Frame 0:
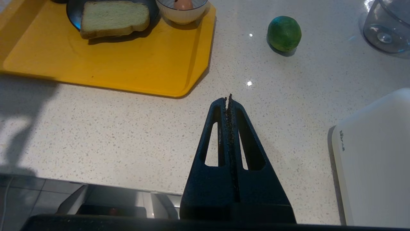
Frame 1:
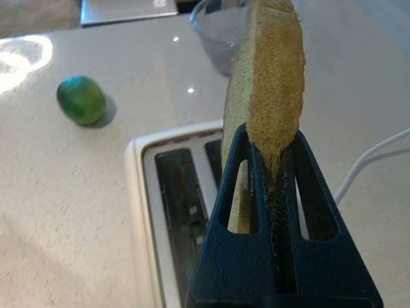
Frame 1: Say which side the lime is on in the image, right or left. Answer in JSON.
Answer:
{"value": "left"}
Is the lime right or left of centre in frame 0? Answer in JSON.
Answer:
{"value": "right"}
